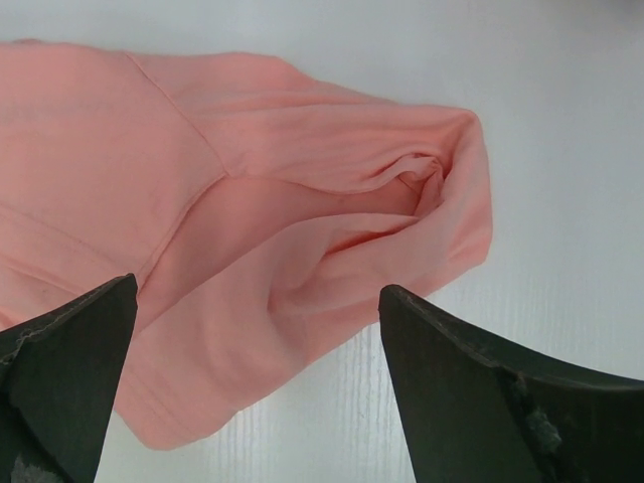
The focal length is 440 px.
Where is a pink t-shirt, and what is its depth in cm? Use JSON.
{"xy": [87, 182], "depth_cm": 25.0}
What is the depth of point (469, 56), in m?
0.276
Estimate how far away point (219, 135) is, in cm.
25.6
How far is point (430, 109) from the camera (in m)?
0.269
